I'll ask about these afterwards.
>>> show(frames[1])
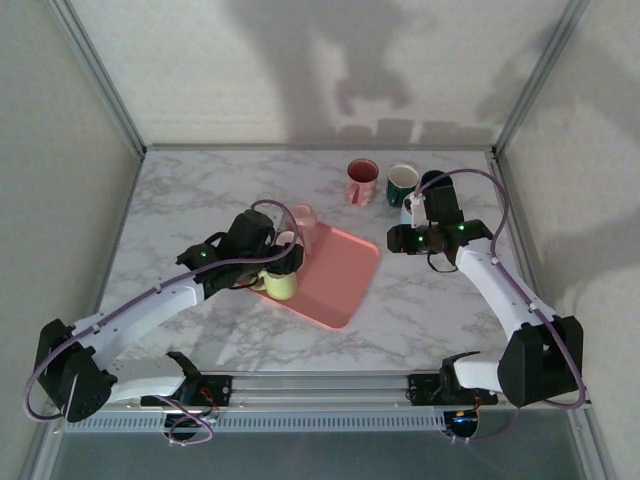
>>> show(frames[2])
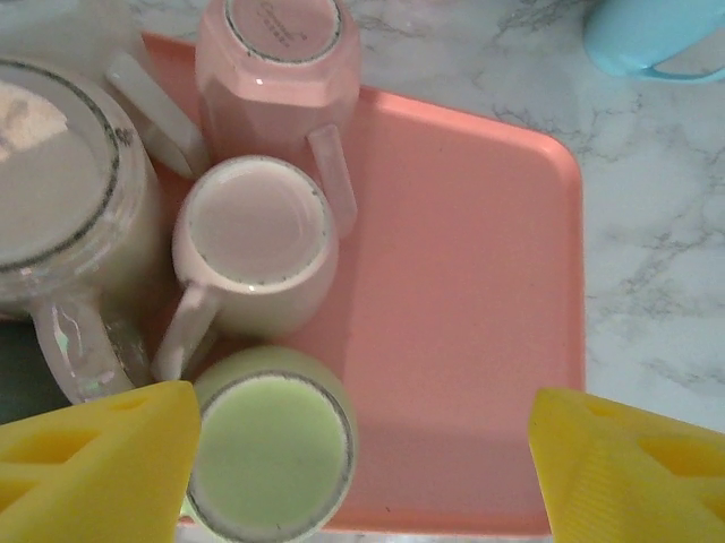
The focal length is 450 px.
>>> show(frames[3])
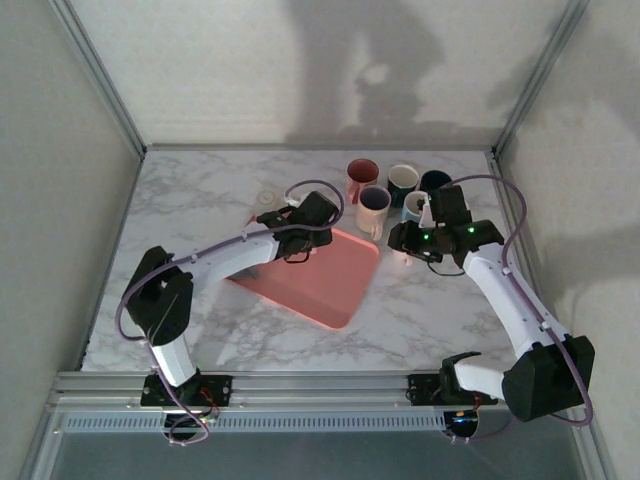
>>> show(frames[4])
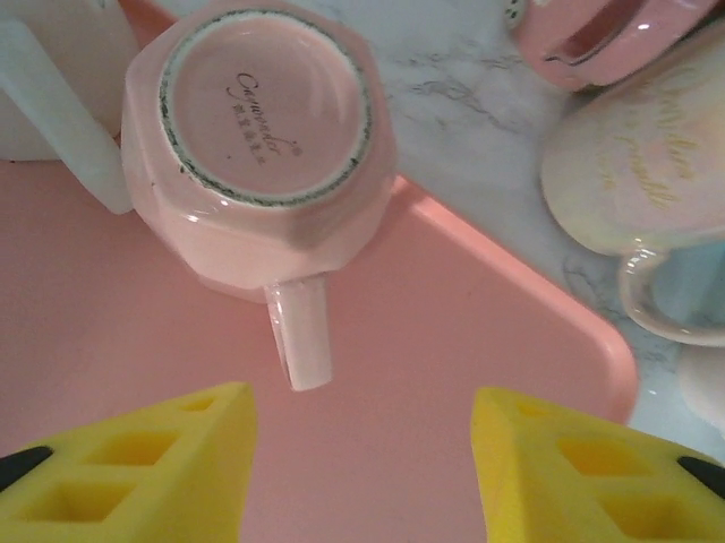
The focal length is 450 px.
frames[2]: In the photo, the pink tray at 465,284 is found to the right of the gripper.
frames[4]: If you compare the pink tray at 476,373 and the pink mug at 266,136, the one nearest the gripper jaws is the pink mug.
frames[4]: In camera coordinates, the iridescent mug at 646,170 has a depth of 18 cm.
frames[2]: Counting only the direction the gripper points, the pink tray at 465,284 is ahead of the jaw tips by 18 cm.
